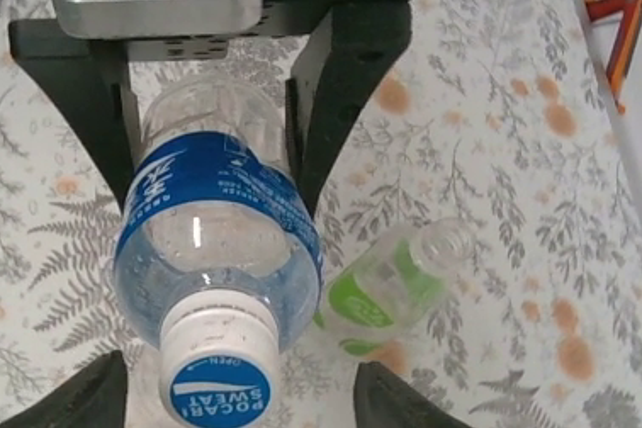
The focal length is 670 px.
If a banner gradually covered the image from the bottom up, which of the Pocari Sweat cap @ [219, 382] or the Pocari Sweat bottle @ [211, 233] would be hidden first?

The Pocari Sweat cap.

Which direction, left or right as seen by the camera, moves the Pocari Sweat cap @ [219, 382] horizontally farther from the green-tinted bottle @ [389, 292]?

Left.

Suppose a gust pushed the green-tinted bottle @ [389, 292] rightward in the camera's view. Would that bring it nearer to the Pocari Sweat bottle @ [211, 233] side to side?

No.

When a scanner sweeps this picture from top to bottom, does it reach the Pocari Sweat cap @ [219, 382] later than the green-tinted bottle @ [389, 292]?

Yes.

